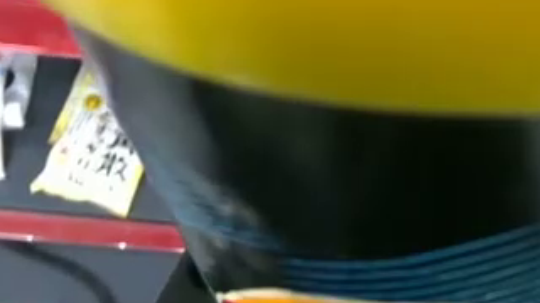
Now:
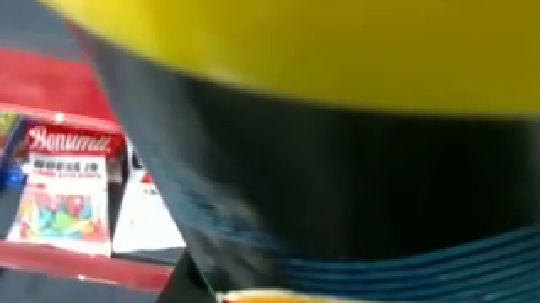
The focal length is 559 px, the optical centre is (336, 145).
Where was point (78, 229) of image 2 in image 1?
out of view
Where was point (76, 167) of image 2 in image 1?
out of view
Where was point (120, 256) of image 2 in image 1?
out of view
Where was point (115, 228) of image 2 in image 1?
out of view
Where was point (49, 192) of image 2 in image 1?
out of view
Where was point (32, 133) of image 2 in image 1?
out of view
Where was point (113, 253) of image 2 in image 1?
out of view
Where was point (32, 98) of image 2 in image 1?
out of view
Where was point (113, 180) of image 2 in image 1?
out of view
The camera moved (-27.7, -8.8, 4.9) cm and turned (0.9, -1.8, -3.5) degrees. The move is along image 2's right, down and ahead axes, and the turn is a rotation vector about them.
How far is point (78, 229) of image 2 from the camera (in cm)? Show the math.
In image 1: out of view, so can't triangulate
Depth ≈ 67.3 cm
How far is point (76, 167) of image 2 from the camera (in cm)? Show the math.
In image 1: out of view, so can't triangulate
Depth ≈ 68.3 cm
